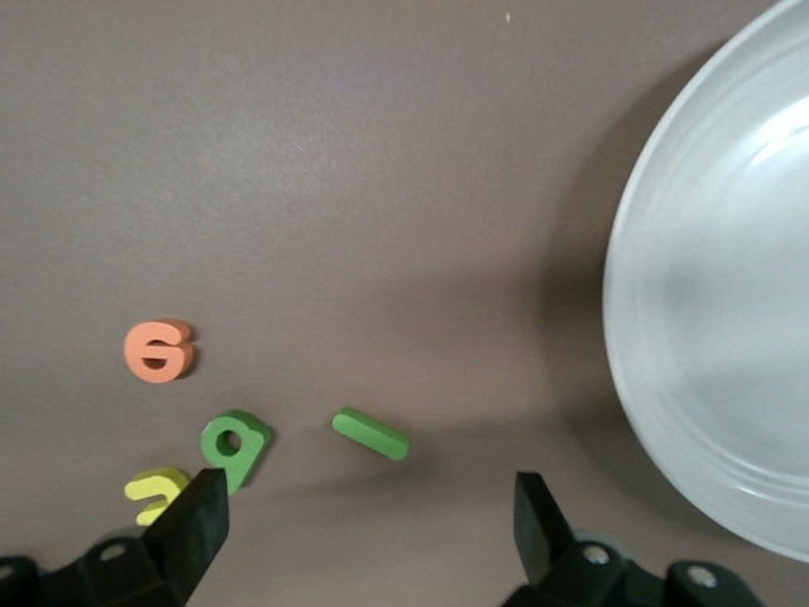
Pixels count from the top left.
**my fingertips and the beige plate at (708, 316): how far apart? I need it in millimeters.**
136 mm

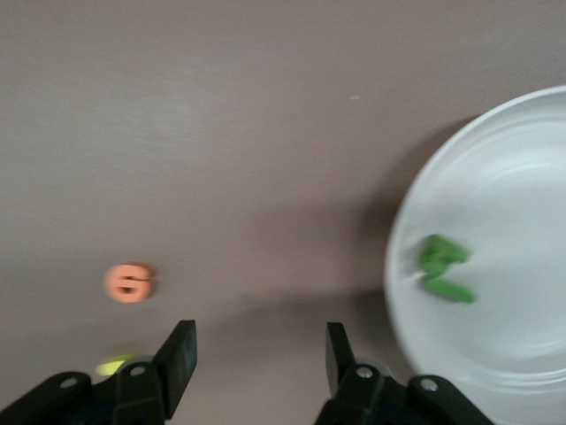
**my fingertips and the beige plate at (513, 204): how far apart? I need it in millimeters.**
171 mm

